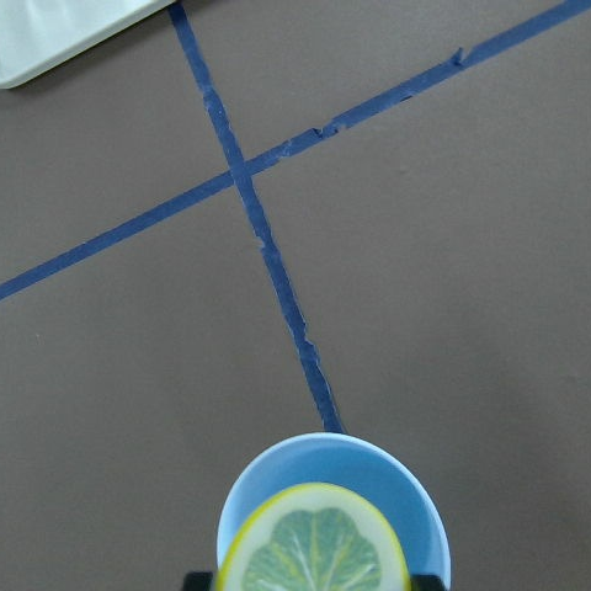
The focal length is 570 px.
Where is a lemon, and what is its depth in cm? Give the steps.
Pixel: (315, 538)
Endpoints: (235, 536), (397, 536)
Span in the image = 397 - 235 = 162 px
True span ≈ 4.1 cm
Distance from the camera = focal length × true span / span in the image = 570 × 4.1 / 162 = 14.4 cm
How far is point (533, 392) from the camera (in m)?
0.256
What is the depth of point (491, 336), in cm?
26.6
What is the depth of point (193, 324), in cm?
31.5
